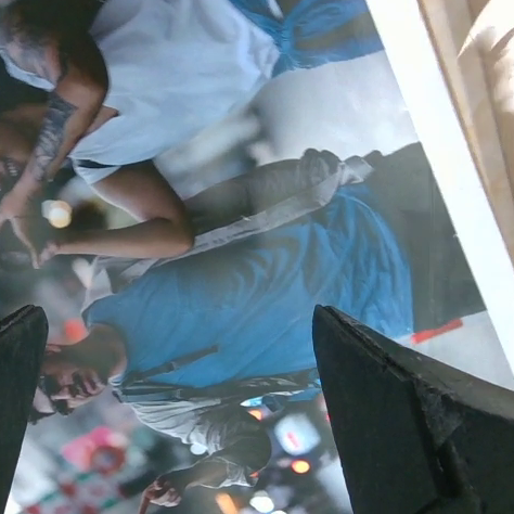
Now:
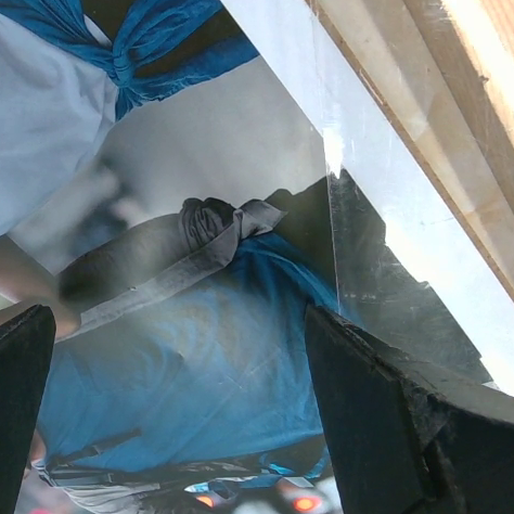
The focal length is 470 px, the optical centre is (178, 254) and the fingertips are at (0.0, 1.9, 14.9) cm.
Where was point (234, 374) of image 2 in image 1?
[307, 299]
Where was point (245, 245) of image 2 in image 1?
[341, 191]
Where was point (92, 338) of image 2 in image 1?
[200, 260]
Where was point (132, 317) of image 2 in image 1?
[239, 243]
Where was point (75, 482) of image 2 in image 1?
[145, 397]
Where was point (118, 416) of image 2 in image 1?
[202, 334]
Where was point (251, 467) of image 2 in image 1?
[300, 382]
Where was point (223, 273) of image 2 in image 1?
[319, 212]
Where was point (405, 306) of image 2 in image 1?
[445, 254]
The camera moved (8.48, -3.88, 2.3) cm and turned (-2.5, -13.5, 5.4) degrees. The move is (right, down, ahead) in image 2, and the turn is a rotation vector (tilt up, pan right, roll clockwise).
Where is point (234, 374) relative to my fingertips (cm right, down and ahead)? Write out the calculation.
In image 1: (307, 299)
Lens distortion: small
With the camera's turn undone = (307, 299) rotated by (2.5, 13.5, -5.4) degrees = (439, 263)
Parallax in x = 439 - 234 = 205 px
Pixels from centre = 439 - 178 = 261 px
Depth = (focal length * move right - pixels from centre * move ahead) / parallax = (470 * 8.48 - 261 * 2.3) / 205 = (3985.6 - 600.3) / 205 = 3385.3 / 205 = 16.5 cm
Right of the camera = (x - centre x) * depth / focal length = (234 - 178) * 16.5 / 470 = 2.0 cm
Down from the camera = (y - centre y) * depth / focal length = (374 - 254) * 16.5 / 470 = 4.2 cm
Offset = (right, down, depth) - fingertips = (2.0, 4.2, 16.5) - (0.0, 1.9, 14.9) = (2.0, 2.3, 1.6) cm
Between the fingers? no
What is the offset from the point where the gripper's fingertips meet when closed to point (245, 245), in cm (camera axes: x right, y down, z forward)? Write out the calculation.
In image 1: (341, 191)
Lens distortion: small
With the camera's turn undone = (341, 191) rotated by (2.5, 13.5, -5.4) degrees = (472, 138)
Parallax in x = 472 - 245 = 227 px
Pixels from centre = 472 - 178 = 294 px
Depth = (focal length * move right - pixels from centre * move ahead) / parallax = (470 * 8.48 - 294 * 2.3) / 227 = (3985.6 - 676.2) / 227 = 3309.4 / 227 = 14.6 cm
Right of the camera = (x - centre x) * depth / focal length = (245 - 178) * 14.6 / 470 = 2.1 cm
Down from the camera = (y - centre y) * depth / focal length = (245 - 254) * 14.6 / 470 = -0.3 cm
Offset = (right, down, depth) - fingertips = (2.1, -0.3, 14.6) - (0.0, 1.9, 14.9) = (2.1, -2.2, -0.3) cm
Between the fingers? maybe
